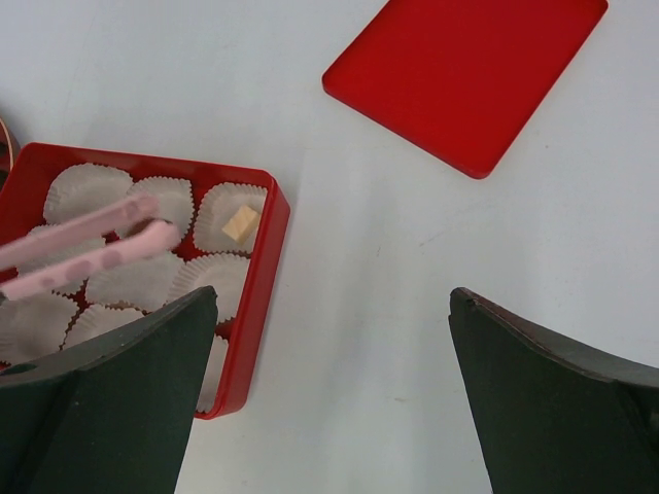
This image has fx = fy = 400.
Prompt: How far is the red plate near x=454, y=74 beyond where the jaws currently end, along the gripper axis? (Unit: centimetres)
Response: 31.7cm

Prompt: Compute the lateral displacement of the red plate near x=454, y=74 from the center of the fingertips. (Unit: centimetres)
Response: right 12.5cm

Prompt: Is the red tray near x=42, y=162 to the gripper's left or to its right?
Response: left

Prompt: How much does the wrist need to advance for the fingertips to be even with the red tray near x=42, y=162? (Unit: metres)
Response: 0.228m

